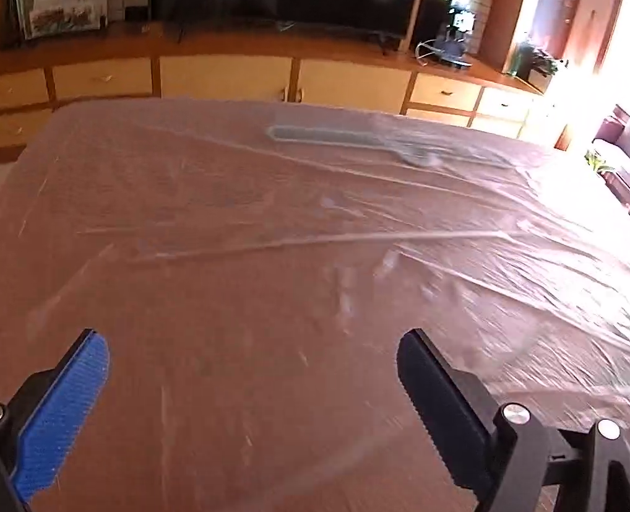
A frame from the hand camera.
**Question:** Work out whether the surface at column 323, row 343 or the surface at column 408, row 362 is the more distant one. Reply in plain English.
**Answer:** The surface at column 323, row 343 is deeper.

**Question:** which is nearer, the surface at column 128, row 451 or the surface at column 338, row 91
Reply in plain English.
**Answer:** The surface at column 128, row 451 is closer to the camera.

**Question:** what is distance of the surface at column 449, row 44 to the camera
Give it in centimeters. Reply in plain English.
**Answer:** Its depth is about 169.7 cm.

**Question:** Estimate, in the real 3D scene, the distance from the surface at column 408, row 362 to the surface at column 448, row 383. Give it in centimeters. Reply in plain English.
**Answer:** Roughly 2.3 cm.

**Question:** Looking at this photo, what's the depth of the surface at column 448, row 383? Give it in centimeters. Reply in plain English.
**Answer:** Roughly 9.0 cm from the viewpoint.

